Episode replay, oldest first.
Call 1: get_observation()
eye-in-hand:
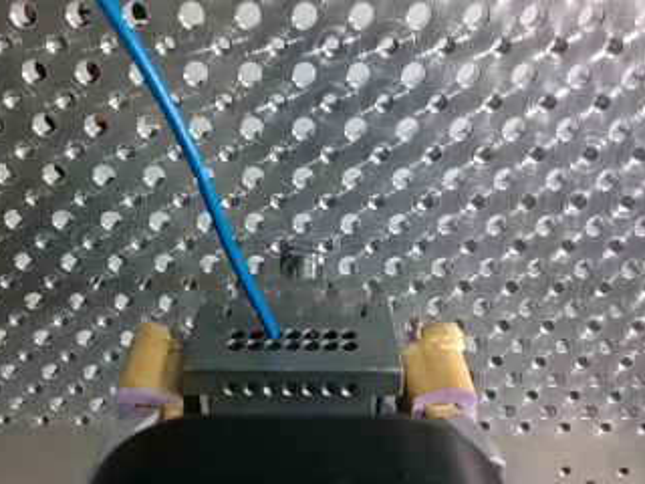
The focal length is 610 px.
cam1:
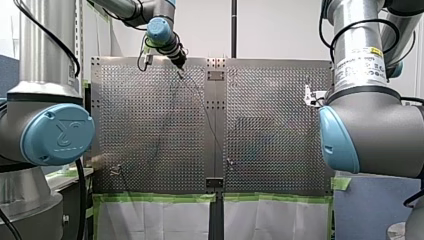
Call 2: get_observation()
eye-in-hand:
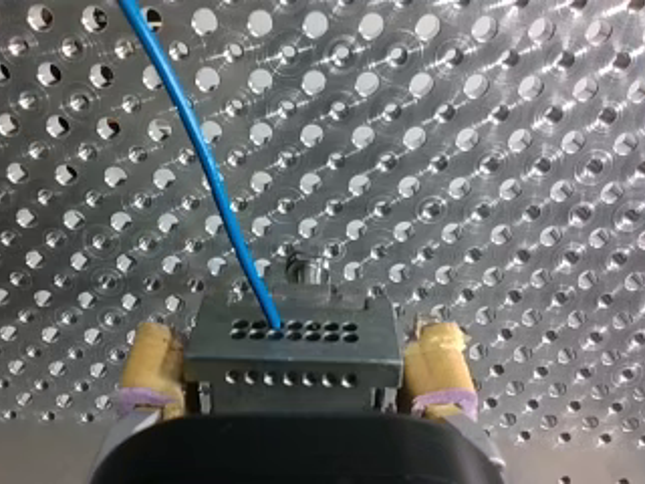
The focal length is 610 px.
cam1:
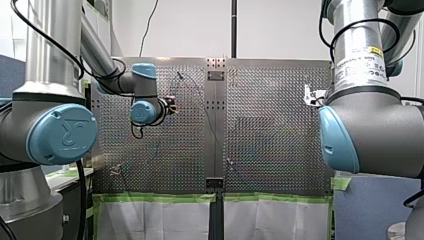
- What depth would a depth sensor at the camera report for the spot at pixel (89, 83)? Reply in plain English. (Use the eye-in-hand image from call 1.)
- Looking through the camera, the spot at pixel (89, 83) is about 224 millimetres away.
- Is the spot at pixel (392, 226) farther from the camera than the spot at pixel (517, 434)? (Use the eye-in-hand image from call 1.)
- no
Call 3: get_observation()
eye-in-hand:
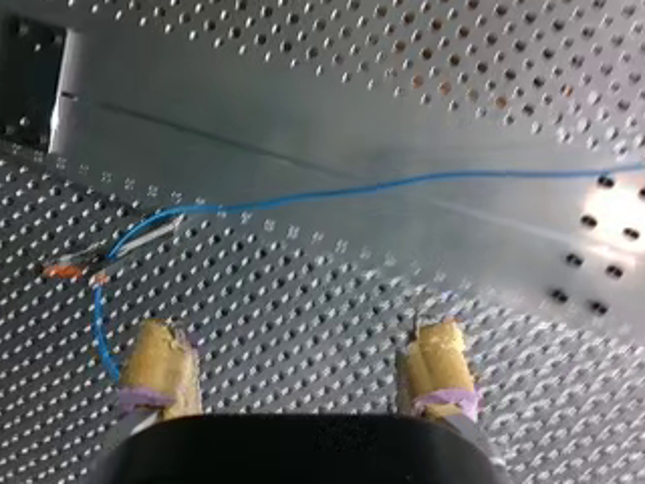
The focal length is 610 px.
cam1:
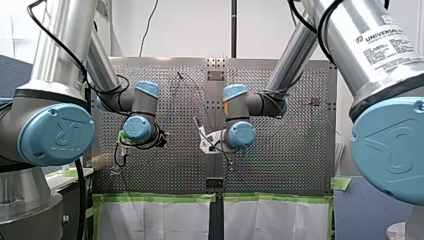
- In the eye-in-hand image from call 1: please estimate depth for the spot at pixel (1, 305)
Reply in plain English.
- From the lens, the spot at pixel (1, 305) is about 267 millimetres away.
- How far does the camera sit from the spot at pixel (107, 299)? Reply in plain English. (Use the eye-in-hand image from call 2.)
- By my estimate, the spot at pixel (107, 299) is 272 millimetres from the camera.
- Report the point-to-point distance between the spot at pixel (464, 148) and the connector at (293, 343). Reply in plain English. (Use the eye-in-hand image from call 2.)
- The Euclidean distance from the spot at pixel (464, 148) to the connector at (293, 343) measures 139 millimetres.
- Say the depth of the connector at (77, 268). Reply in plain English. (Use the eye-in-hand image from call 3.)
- The connector at (77, 268) appears at a camera distance of 338 millimetres.
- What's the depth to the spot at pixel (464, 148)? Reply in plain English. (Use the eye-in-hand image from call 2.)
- The spot at pixel (464, 148) appears at a camera distance of 242 millimetres.
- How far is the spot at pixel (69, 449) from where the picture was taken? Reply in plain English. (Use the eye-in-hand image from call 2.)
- The distance from the camera to the spot at pixel (69, 449) is 312 millimetres.
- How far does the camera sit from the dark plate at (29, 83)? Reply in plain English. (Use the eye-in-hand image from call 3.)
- The dark plate at (29, 83) has a depth from the camera of 477 millimetres.
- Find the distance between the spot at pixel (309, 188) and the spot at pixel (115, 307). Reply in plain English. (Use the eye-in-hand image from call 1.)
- The distance of the spot at pixel (309, 188) from the spot at pixel (115, 307) is about 104 millimetres.
